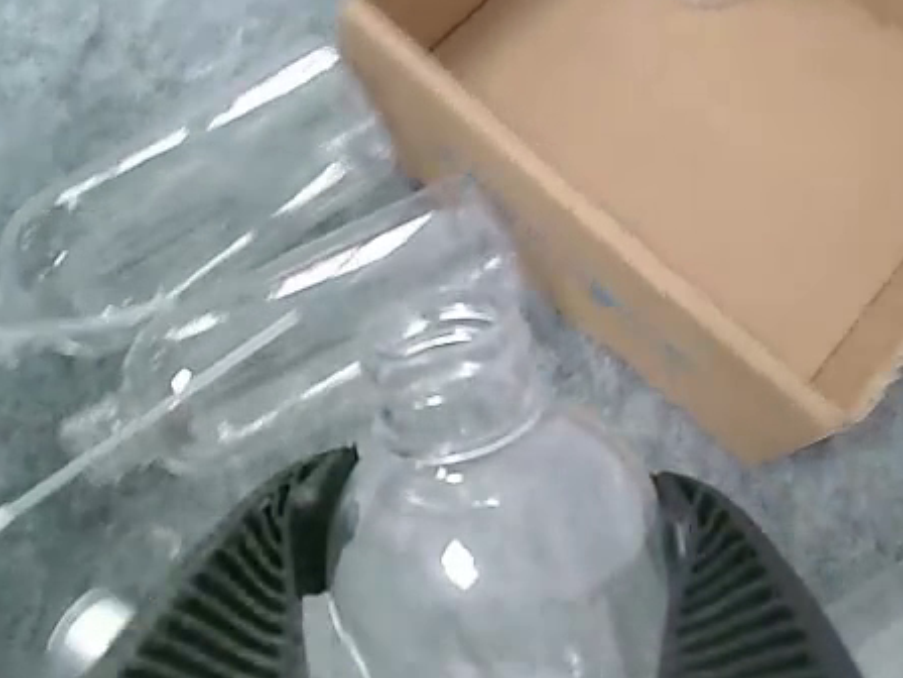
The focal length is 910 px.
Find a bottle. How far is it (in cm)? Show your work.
Location: (496, 549)
Edges: (333, 557), (662, 557)
Size in pixels = 662 − 333 = 329 px
Actual size ≈ 4.3 cm
Distance = focal length × actual size ÷ size in pixels = 910 × 4.3 ÷ 329 = 11.9 cm
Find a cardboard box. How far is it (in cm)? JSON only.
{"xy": [756, 192], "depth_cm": 28.2}
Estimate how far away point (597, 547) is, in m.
0.117
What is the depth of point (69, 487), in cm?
22.8
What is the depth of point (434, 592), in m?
0.116
